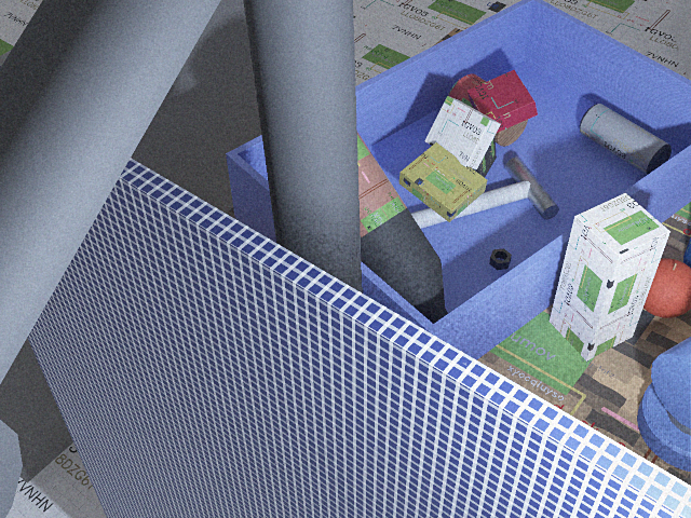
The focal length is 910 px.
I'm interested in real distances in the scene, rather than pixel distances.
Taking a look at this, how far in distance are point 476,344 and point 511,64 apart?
2.026 ft

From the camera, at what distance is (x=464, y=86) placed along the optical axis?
1.381 m

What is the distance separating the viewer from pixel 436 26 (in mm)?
2756

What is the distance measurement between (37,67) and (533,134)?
105.2 cm

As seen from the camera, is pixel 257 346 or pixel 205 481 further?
pixel 205 481

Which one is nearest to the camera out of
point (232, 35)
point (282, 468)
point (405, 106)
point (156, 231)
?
point (156, 231)

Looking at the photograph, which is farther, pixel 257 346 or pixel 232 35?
pixel 232 35

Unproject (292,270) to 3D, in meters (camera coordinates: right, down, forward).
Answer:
(-0.036, 0.008, 0.606)

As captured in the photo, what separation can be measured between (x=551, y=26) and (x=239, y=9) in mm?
538

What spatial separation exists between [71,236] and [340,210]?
36.4cm

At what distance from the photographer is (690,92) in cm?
130.0

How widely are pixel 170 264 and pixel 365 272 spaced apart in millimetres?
387

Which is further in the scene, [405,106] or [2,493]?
[405,106]

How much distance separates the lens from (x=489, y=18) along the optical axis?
1417mm

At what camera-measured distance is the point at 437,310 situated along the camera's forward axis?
1114 mm

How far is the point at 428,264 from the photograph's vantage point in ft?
3.592

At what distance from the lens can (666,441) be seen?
1001mm

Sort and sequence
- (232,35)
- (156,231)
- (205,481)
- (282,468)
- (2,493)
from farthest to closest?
1. (232,35)
2. (205,481)
3. (282,468)
4. (156,231)
5. (2,493)

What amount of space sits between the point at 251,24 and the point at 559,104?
0.891 meters

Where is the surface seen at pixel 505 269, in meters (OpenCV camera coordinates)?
(0.215, 0.014, 1.218)

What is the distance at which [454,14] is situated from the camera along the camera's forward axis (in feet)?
9.182

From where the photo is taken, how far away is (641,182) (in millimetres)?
1158

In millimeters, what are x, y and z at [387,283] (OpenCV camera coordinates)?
(50, 29, 1098)
